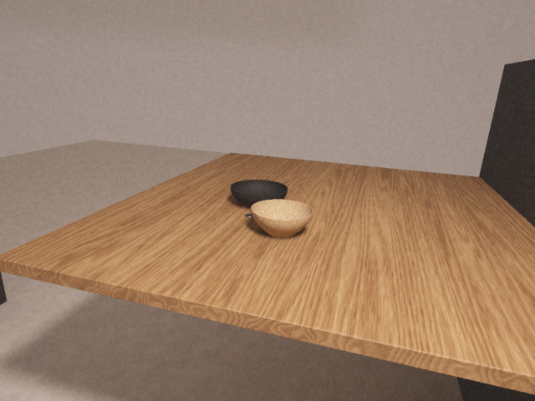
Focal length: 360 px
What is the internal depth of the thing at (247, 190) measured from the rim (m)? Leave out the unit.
0.051
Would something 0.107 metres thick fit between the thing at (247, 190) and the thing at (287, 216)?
No.
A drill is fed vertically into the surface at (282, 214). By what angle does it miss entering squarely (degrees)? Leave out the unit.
50
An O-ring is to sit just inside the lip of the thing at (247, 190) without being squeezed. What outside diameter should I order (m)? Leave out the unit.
0.163
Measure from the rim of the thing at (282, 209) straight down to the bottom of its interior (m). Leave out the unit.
0.060
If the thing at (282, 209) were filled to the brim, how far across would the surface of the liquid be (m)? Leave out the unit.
0.144
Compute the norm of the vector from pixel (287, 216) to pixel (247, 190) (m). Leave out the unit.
0.246
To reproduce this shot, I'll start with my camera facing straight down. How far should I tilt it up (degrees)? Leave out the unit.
72
